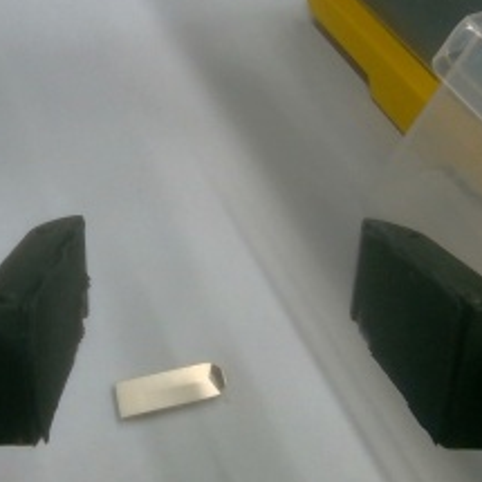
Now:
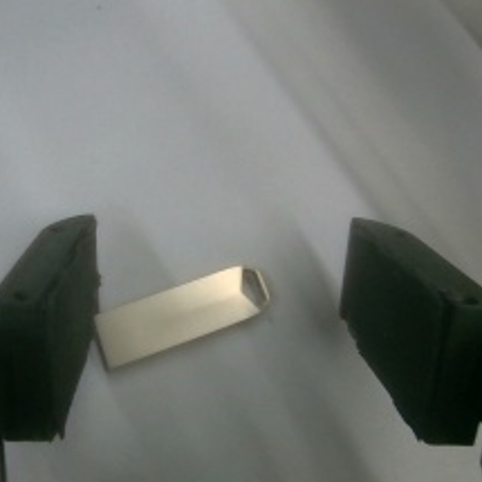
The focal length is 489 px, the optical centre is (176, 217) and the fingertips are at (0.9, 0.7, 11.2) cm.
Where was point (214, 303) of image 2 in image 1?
[191, 384]
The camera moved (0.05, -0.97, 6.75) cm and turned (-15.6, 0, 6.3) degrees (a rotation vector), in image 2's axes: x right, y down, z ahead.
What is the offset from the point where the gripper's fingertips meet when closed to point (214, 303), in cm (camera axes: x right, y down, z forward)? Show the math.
In image 1: (191, 384)
Lens distortion: small
Corrected for the turn = (191, 384) rotated by (15.6, 0, -6.3) degrees = (200, 243)
Shift in y = 243 − 303 = -60 px
Pixels from centre = 243 − 217 = 26 px
Depth = (focal length × move down − pixels from centre × move ahead) ÷ shift = (489 × (-0.97) − 26 × 6.75) ÷ (-60) = (-474.33 − 175.5) ÷ (-60) = -649.83 ÷ (-60) = 10.8 cm
Right of the camera = (x − centre x) × depth ÷ focal length = (214 − 176) × 10.8 ÷ 489 = 0.8 cm
Down from the camera = (y − centre y) × depth ÷ focal length = (303 − 217) × 10.8 ÷ 489 = 1.9 cm
Offset = (right, down, depth) − fingertips = (0.8, 1.9, 10.8) − (0.9, 0.7, 11.2) = (-0.1, 1.2, -0.4) cm
Would the fingertips close on that exact spot? maybe
